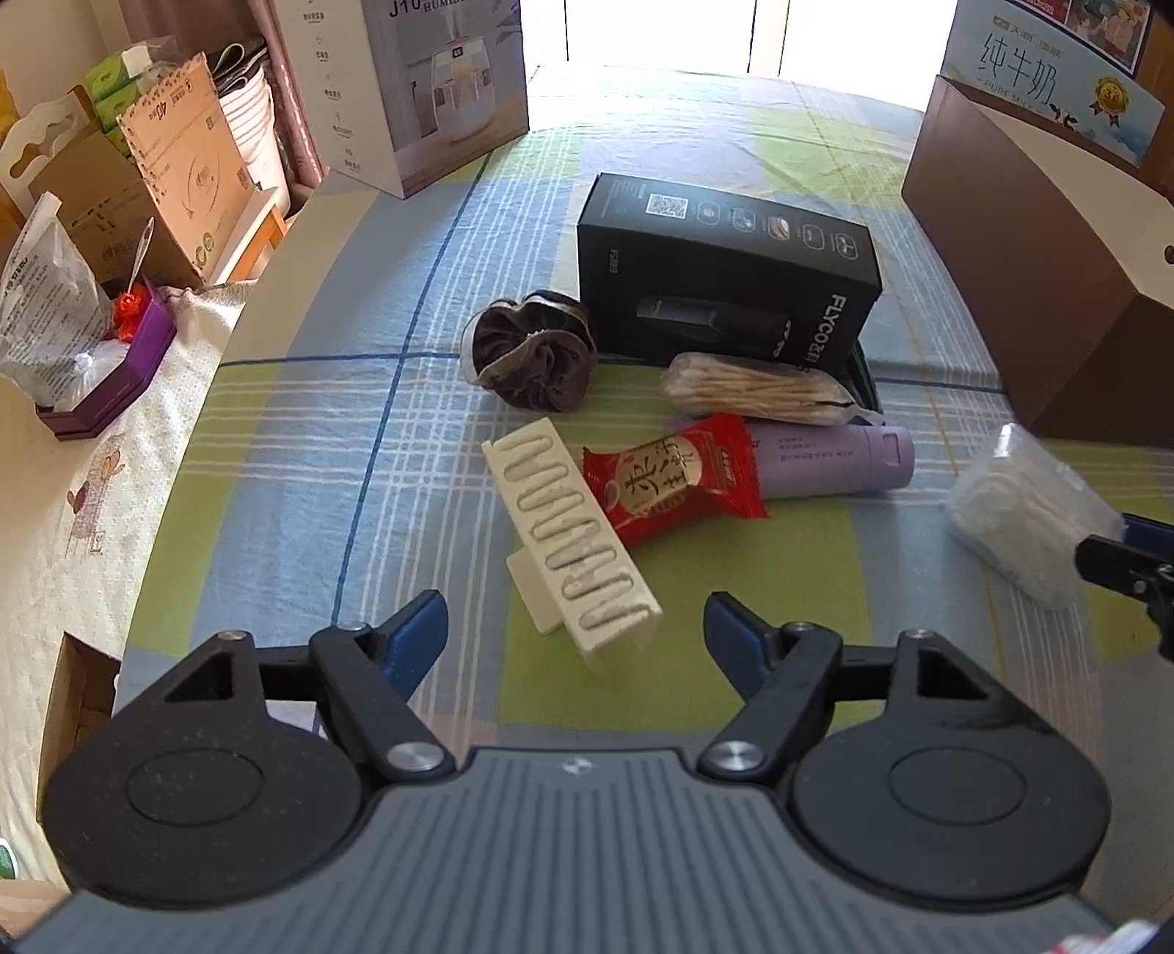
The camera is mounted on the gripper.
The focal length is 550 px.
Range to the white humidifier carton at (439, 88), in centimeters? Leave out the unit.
30.2
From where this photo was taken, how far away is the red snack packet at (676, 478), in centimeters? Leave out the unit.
20.1
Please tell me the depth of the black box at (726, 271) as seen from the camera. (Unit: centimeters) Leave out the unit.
20.5
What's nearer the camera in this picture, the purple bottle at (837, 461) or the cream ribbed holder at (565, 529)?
cream ribbed holder
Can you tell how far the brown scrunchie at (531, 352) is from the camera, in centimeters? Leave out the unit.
21.4
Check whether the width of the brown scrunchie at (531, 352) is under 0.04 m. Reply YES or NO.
NO.
